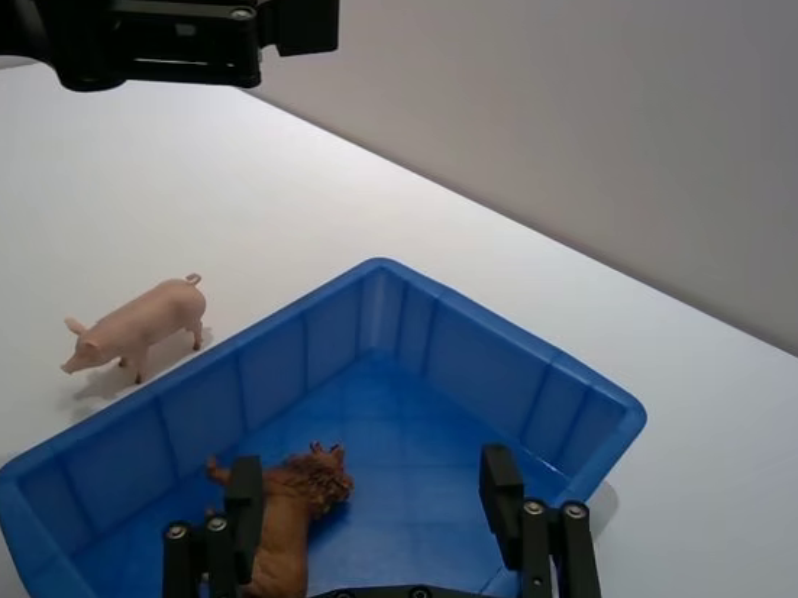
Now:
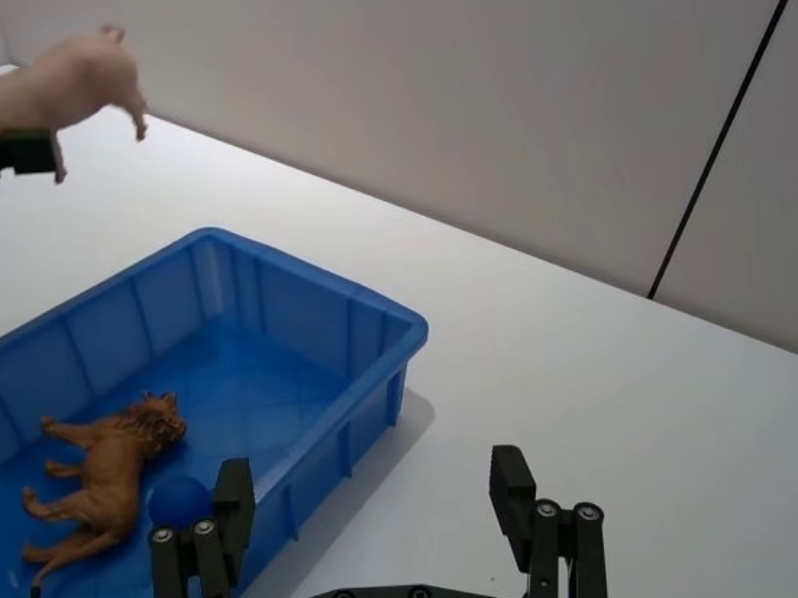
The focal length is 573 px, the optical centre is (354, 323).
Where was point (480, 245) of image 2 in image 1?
[652, 296]
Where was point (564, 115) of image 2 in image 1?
[793, 165]
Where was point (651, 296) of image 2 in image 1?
out of view
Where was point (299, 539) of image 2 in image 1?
out of view
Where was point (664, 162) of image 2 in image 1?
out of view
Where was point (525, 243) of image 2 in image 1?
[704, 300]
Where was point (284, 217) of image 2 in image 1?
[433, 240]
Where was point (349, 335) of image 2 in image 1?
[535, 402]
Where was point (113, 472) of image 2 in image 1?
[284, 538]
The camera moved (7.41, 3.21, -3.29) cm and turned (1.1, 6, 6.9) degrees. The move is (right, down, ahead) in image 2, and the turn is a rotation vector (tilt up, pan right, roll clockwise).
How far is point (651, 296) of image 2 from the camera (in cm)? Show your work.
Match in image 1: out of view, so can't triangulate
Estimated depth ≈ 46.5 cm
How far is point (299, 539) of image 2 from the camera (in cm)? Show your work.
Match in image 1: out of view, so can't triangulate
Estimated depth ≈ 29.0 cm
